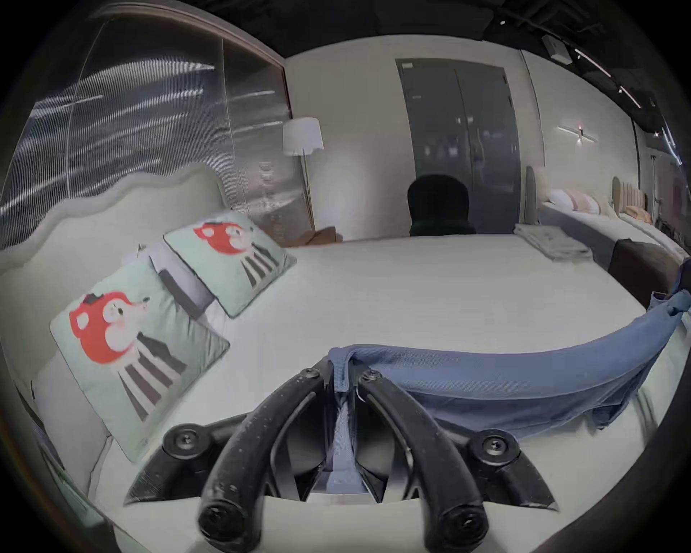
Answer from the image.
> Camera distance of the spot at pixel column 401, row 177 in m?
2.12 m
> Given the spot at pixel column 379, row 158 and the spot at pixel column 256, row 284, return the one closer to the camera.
The spot at pixel column 256, row 284
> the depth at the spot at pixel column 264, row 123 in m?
1.50 m
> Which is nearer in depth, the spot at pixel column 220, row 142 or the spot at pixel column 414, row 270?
The spot at pixel column 414, row 270
